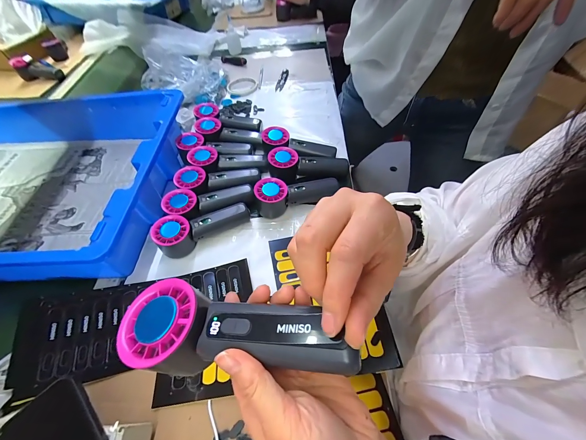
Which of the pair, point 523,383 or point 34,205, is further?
point 34,205

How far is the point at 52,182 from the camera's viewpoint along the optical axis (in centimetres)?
58.8

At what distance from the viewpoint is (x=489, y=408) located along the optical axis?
0.189m

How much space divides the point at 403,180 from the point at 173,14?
3.988 feet

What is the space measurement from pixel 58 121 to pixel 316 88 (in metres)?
0.635

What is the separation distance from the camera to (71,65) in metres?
0.928

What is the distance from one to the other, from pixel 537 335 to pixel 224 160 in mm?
501

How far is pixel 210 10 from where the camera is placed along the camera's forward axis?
107.7 cm

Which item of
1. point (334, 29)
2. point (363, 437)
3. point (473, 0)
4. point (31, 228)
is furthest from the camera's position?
point (334, 29)

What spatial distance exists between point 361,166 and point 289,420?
820 mm

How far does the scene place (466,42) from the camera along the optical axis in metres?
0.374

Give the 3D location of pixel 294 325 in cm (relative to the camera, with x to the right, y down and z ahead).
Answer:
(0.1, 6.3, 15.2)

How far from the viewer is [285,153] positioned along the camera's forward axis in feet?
1.598

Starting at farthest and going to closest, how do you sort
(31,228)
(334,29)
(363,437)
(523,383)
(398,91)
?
(334,29), (31,228), (398,91), (523,383), (363,437)

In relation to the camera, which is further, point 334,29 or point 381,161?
point 334,29

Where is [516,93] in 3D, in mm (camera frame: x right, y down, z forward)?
(359, -204, 411)

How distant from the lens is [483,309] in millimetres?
220

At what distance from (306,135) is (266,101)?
17.9 cm

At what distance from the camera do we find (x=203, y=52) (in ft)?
2.794

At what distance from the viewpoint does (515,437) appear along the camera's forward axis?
16.5cm

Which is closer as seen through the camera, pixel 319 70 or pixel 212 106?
pixel 212 106

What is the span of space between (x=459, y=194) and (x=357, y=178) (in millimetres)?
587

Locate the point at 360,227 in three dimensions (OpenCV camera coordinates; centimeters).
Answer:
(3.8, 0.4, 14.2)
